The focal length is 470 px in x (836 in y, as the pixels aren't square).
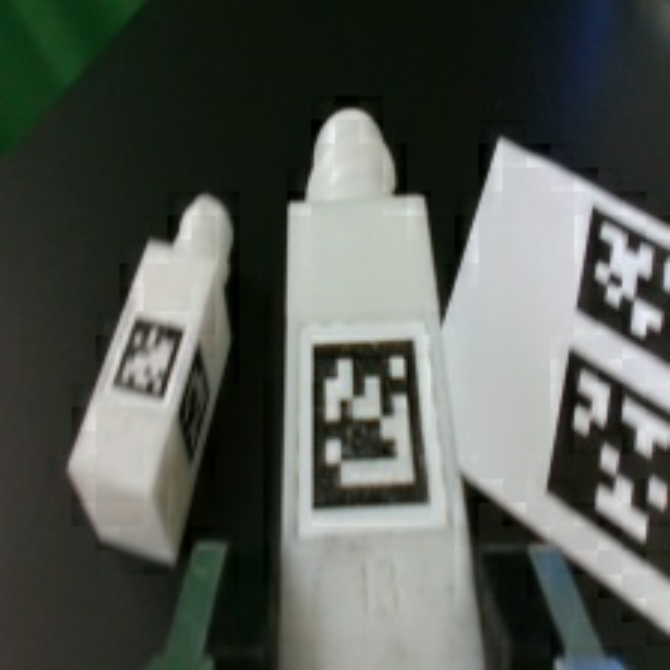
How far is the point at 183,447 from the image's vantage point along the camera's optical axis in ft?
0.58

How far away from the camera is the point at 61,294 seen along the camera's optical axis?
8.86 inches

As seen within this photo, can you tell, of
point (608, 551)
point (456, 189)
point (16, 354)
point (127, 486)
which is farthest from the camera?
point (456, 189)

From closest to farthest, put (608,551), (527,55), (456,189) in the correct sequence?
(608,551) → (456,189) → (527,55)

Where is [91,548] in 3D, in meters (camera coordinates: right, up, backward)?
(-0.093, -0.046, -0.178)

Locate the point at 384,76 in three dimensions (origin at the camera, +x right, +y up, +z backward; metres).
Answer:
(0.028, 0.089, -0.294)

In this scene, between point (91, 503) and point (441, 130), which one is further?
point (441, 130)

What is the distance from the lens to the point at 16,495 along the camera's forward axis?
0.19 m

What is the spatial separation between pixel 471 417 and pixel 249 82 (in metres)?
0.18

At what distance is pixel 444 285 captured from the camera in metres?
0.23

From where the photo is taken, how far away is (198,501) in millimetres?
185

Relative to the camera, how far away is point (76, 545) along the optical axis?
178 mm

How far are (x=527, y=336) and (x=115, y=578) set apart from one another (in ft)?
0.59

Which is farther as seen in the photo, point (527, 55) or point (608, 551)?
point (527, 55)

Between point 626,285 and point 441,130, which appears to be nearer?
point 626,285

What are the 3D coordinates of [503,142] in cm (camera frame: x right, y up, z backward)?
(9.3, 6.0, -27.0)

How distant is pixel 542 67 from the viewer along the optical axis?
29.8 centimetres

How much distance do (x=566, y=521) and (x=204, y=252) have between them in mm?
157

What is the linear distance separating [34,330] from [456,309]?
0.20 m

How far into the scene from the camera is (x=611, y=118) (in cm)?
27.8

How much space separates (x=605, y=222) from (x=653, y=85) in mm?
90

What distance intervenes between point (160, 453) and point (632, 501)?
0.583ft

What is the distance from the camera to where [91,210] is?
247mm
